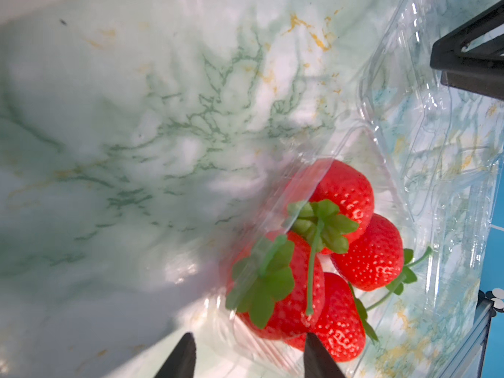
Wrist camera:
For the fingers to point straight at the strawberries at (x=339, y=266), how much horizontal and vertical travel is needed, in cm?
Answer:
right: 5.0 cm / up: 0.4 cm
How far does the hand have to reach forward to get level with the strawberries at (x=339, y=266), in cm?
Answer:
4.0 cm
